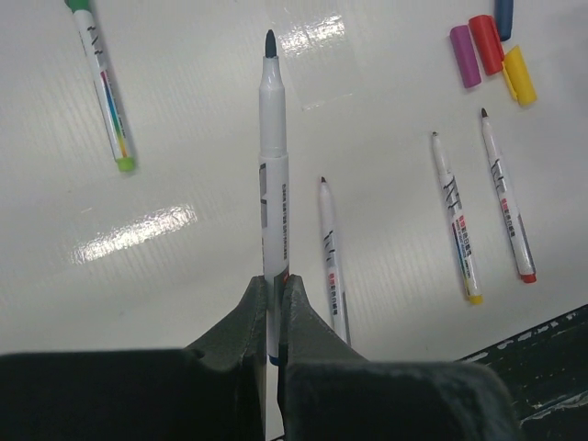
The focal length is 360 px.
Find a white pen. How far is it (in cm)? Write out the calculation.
Pixel: (513, 220)
Endpoints: (482, 109), (530, 282)
Apparent span = sqrt((530 - 482)**2 + (282 - 109)**2) = 180 px
Actual span ~ 13.7 cm
Depth = focal length * actual span / apparent span = 360 * 13.7 / 180 = 27.4 cm
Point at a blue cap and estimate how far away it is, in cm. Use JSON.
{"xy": [503, 28], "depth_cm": 25.2}
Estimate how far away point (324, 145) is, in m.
0.25
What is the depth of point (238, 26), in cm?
23.7
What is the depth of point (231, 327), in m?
0.09
